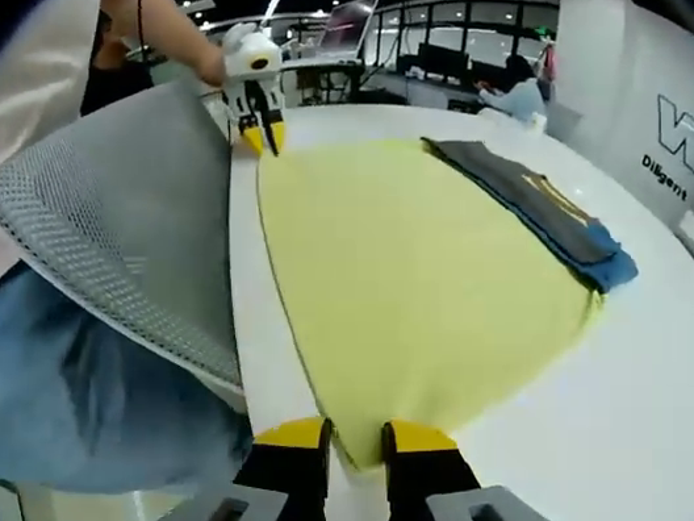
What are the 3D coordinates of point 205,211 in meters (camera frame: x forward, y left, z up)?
(0.224, 0.126, 0.047)

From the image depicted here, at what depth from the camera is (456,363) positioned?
13.6 cm

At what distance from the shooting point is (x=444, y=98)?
74.14 inches

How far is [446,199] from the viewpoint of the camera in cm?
27.3

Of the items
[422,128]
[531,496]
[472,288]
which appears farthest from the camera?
[422,128]

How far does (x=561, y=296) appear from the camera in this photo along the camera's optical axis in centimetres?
17.7

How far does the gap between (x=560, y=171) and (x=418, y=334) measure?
0.582 meters

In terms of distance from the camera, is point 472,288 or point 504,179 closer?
point 472,288

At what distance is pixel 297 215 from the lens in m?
0.240

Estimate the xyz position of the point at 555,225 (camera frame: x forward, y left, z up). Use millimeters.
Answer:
(255, -239, 48)

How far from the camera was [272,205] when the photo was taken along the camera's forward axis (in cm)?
25.3

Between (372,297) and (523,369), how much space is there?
10.5cm

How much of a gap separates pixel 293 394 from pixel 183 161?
9.39 inches

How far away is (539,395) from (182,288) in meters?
0.216

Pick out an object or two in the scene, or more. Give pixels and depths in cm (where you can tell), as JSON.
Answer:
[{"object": "table", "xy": [652, 412]}, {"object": "blue denim leg", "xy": [61, 386]}, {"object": "yellow cloth", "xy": [416, 280], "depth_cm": 18.3}, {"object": "dark blue garment", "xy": [547, 208], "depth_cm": 28.7}]

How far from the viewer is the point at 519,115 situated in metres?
1.632

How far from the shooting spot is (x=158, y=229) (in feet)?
0.473

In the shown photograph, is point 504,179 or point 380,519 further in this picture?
point 504,179
